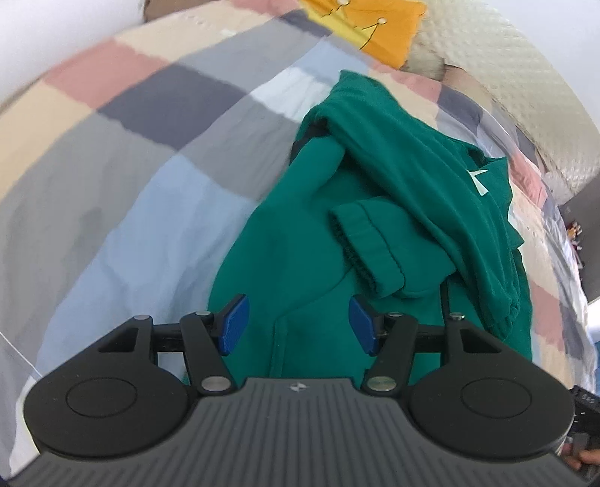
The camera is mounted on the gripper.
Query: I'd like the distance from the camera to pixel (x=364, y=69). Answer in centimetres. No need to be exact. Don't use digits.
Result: sixty-seven centimetres
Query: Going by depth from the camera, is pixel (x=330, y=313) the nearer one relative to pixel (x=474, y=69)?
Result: yes
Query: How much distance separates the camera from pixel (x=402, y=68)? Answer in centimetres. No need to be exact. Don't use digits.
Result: ninety-three centimetres
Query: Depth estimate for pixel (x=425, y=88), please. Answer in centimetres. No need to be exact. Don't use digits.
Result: seventy-five centimetres
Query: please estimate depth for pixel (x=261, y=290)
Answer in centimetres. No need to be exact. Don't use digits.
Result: twenty-three centimetres
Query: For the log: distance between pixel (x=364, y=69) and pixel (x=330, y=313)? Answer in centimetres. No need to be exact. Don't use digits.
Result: seventy centimetres
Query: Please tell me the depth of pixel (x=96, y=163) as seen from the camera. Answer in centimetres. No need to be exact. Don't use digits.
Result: twenty-six centimetres
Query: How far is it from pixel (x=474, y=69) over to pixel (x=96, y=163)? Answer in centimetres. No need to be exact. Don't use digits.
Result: one hundred twenty-nine centimetres
